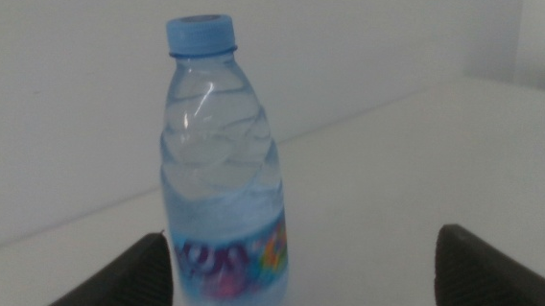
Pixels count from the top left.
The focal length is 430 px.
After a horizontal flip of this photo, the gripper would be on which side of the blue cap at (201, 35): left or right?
left

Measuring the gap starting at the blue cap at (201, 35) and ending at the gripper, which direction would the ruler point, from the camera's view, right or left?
right

